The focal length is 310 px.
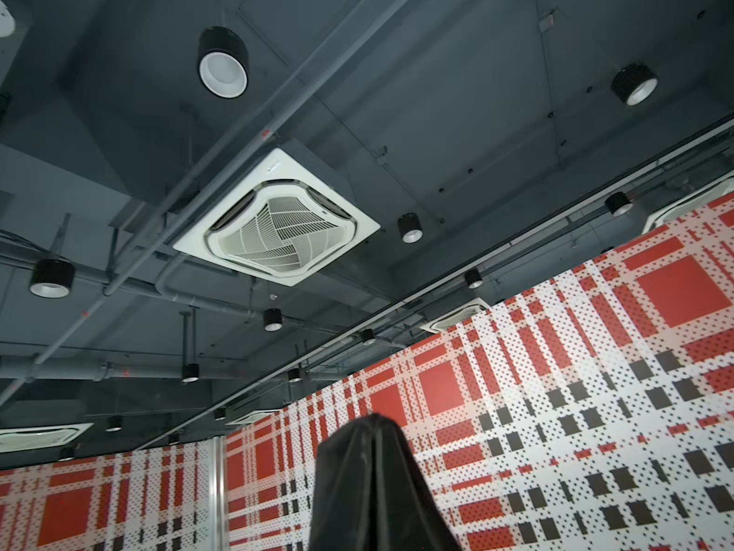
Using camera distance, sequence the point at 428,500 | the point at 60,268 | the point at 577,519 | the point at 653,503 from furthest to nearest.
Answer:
the point at 60,268, the point at 577,519, the point at 653,503, the point at 428,500

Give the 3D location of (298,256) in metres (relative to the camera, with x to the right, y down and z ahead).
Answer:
(-0.480, -0.132, 2.241)

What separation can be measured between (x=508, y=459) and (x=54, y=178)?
2.315 m

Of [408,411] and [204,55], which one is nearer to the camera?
[408,411]

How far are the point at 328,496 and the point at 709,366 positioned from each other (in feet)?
1.684

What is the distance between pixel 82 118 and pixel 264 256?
1227mm

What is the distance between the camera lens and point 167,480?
0.745 meters

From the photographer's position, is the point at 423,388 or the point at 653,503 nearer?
the point at 653,503

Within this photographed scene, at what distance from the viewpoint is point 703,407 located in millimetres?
361

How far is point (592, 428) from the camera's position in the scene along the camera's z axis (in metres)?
0.416

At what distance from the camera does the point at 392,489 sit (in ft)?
0.221

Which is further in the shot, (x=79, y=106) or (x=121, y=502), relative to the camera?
(x=79, y=106)

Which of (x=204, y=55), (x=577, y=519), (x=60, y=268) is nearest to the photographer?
(x=577, y=519)

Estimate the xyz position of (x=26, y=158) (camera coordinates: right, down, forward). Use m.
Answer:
(-1.652, -0.530, 1.560)

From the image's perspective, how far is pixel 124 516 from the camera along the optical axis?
66.2cm

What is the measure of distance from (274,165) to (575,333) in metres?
1.472

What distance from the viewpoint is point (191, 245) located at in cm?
194.8

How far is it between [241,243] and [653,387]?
2015 mm

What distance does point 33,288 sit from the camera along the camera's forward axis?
1722 mm

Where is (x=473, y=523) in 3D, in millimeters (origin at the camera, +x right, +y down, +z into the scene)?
(161, 349, 473)

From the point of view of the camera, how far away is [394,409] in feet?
1.926

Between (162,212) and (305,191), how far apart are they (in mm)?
966

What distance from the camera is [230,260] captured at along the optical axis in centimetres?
214.1
